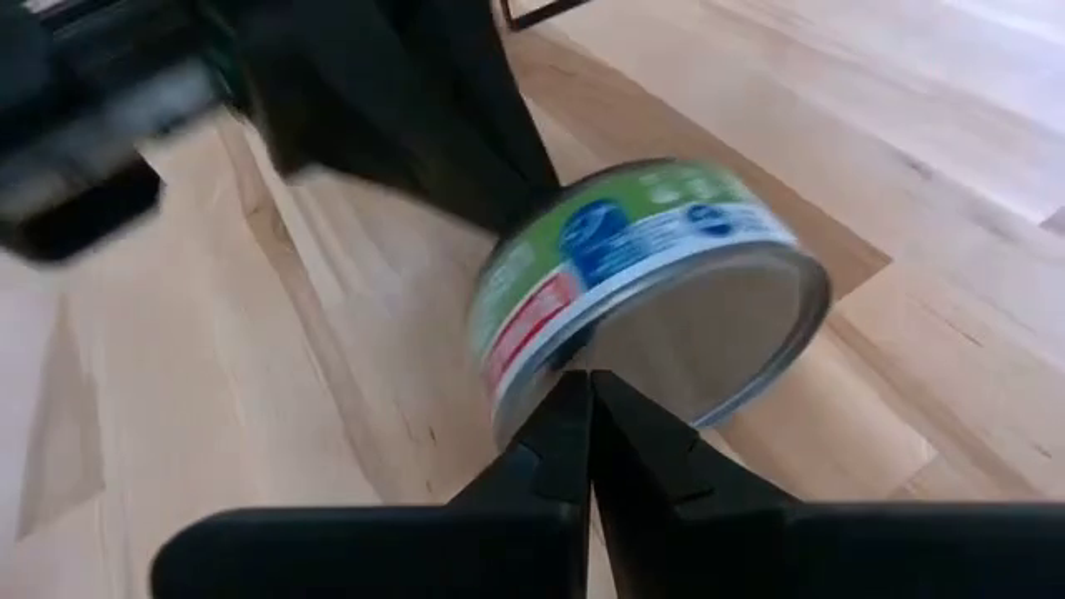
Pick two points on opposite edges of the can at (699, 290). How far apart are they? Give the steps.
Physical size ≈ 7.9 cm
Endpoints: (469, 311), (827, 279)
Size in the image = √((827 - 469)² + (311 - 279)²) = 359 px
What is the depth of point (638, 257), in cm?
9.6
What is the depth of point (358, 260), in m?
0.229
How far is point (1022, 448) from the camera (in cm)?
14.4
